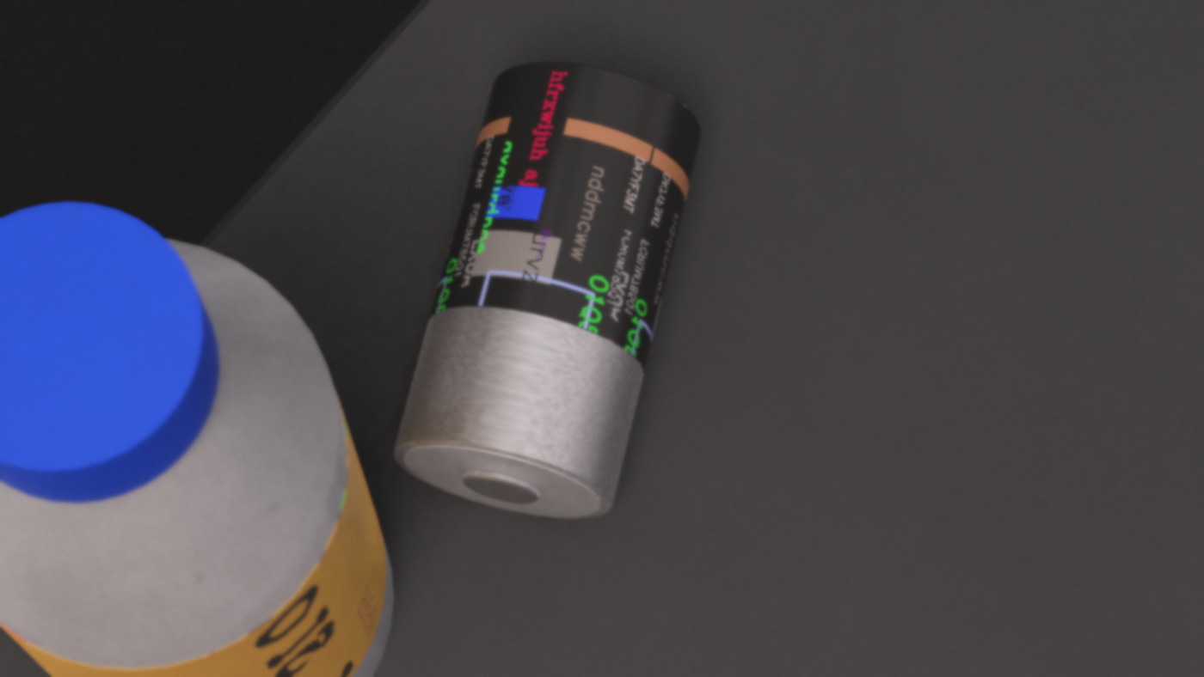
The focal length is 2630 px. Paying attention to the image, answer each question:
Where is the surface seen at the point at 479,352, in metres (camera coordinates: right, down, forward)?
(-0.017, 0.002, 0.375)

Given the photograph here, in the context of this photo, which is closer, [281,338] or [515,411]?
[281,338]

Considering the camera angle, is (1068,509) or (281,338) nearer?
(281,338)

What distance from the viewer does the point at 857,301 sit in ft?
1.35

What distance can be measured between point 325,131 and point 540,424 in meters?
0.08

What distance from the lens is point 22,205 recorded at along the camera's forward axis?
865 millimetres

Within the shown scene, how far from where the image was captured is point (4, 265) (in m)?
0.28

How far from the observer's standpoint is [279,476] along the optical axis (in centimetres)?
30.3

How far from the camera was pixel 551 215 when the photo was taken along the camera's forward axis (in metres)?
0.38

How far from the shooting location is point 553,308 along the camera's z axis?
14.81 inches

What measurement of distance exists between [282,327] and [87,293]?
0.04 m

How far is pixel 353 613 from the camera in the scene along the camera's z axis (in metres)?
0.36

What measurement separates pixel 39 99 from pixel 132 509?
0.56 metres

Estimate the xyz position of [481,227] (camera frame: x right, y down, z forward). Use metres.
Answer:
(-0.018, -0.016, 0.384)

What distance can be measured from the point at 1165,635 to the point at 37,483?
18.8 centimetres

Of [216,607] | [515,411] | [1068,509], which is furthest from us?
[1068,509]

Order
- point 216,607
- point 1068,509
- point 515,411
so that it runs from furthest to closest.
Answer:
point 1068,509
point 515,411
point 216,607

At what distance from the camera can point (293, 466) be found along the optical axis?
0.30 meters

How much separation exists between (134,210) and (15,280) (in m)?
0.68

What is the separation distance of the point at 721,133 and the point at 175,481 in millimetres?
154

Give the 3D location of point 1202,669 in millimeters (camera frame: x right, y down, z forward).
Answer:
(90, 50, 392)

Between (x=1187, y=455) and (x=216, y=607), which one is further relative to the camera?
(x=1187, y=455)

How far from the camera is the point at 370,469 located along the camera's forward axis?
40.3 centimetres
